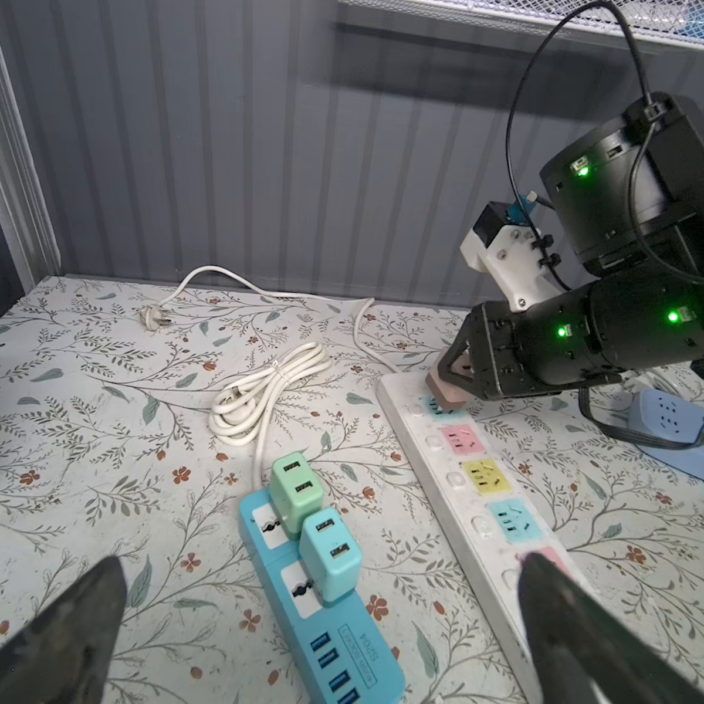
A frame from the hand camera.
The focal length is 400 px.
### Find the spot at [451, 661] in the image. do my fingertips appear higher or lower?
higher

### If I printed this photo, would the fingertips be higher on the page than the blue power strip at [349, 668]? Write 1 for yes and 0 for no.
1

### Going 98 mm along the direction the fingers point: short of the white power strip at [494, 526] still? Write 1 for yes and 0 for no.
1

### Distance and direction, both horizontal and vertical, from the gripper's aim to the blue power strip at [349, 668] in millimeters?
right by 19, then down by 180

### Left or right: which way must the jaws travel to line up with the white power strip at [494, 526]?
right

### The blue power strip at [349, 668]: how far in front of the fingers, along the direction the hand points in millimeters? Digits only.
72

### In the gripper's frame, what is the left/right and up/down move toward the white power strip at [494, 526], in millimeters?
right by 145, then down by 177

